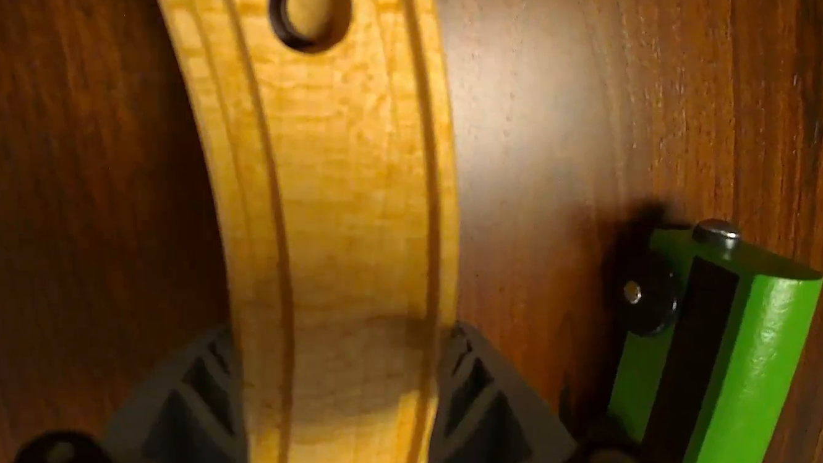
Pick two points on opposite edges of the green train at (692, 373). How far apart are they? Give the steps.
Actual span ~ 3.6 cm
Edges: (622, 348), (782, 407)
Apparent span = sqrt((782 - 622)**2 + (407 - 348)**2) = 171 px
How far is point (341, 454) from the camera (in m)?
0.12
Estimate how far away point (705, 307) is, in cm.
11.5
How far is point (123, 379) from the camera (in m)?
0.12
